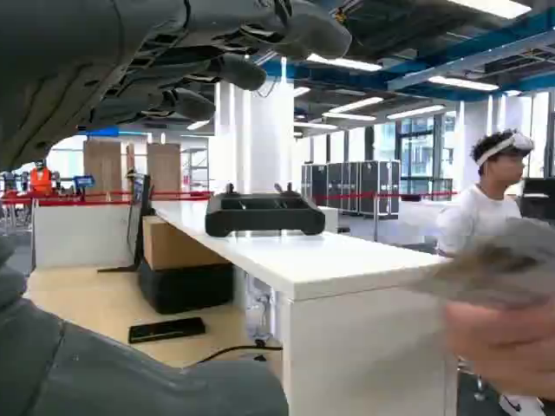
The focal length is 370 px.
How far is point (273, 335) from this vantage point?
0.694 m

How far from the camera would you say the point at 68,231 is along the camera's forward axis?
1.264 metres

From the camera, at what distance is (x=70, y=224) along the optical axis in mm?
1267

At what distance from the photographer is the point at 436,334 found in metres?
0.342

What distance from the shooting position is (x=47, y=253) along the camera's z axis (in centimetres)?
124.4

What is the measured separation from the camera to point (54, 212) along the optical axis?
4.108 ft

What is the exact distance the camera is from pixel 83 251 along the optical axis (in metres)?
1.277

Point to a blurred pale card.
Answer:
[524, 259]
